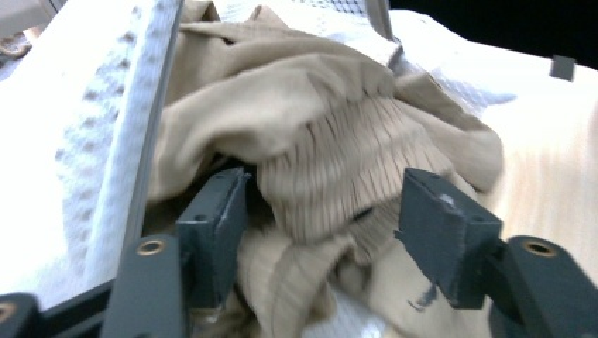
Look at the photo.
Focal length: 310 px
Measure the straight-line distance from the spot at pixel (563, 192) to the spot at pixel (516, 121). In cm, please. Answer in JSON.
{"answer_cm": 8.2}

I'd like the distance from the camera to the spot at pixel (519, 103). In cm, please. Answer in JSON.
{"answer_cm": 30.7}

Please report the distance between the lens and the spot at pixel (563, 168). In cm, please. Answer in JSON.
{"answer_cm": 25.1}

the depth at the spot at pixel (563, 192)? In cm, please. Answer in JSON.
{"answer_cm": 23.6}

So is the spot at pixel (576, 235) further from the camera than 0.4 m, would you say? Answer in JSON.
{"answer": false}

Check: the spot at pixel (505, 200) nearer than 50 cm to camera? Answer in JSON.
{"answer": true}

